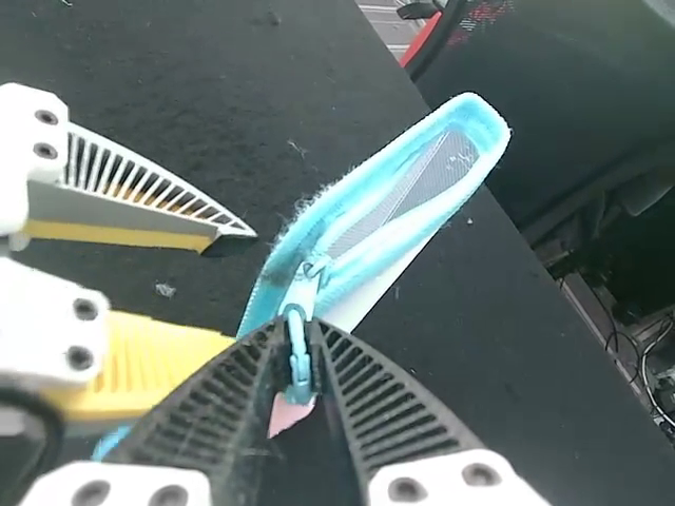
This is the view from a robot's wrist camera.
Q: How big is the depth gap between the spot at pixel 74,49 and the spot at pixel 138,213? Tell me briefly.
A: Just about 22.0 cm.
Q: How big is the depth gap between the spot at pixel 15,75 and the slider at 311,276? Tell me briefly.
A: Just about 20.5 cm.
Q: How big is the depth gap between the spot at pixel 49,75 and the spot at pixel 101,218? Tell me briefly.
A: Just about 20.6 cm.
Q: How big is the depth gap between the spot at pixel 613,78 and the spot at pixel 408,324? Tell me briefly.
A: Just about 19.9 cm.
